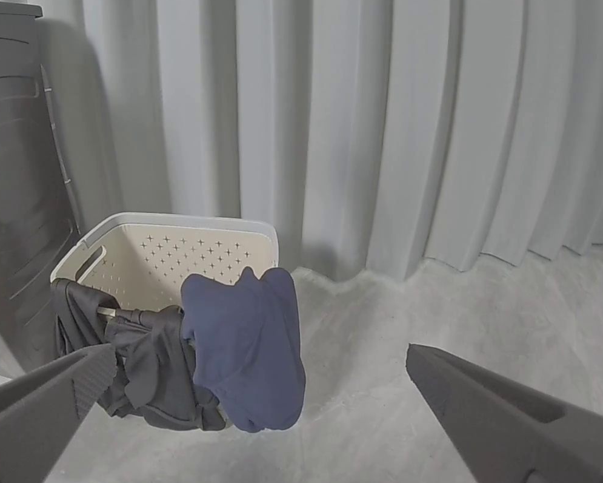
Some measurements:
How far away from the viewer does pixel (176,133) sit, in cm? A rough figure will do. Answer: 77
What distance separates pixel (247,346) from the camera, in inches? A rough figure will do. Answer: 17
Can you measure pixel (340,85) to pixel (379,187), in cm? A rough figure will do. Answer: 33
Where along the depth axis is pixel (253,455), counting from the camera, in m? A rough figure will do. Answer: 0.57
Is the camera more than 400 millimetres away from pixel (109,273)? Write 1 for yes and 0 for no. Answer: 1
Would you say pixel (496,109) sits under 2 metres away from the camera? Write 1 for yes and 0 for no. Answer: 1
